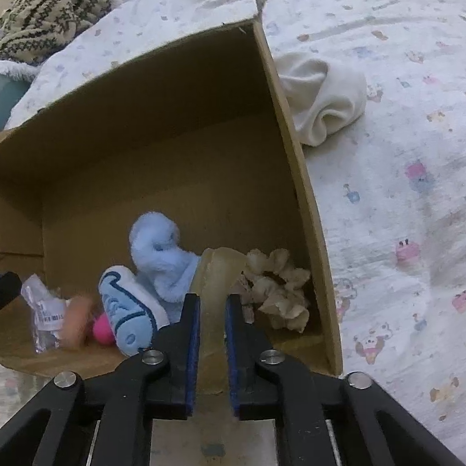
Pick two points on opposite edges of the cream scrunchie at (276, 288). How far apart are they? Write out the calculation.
Real size ≈ 5.2 cm
Opposite edges: (274, 328), (275, 250)
Size in the image = √((275 - 274)² + (328 - 250)²) = 78 px
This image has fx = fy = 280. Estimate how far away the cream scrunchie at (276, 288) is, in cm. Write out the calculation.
Distance = focal length · real size / size in the image = 280 · 5.2 / 78 = 18.7 cm
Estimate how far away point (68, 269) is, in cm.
26.6
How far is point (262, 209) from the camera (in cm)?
21.3
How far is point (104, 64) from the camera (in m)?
0.51
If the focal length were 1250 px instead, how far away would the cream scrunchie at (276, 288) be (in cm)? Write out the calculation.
Distance = focal length · real size / size in the image = 1250 · 5.2 / 78 = 83.3 cm
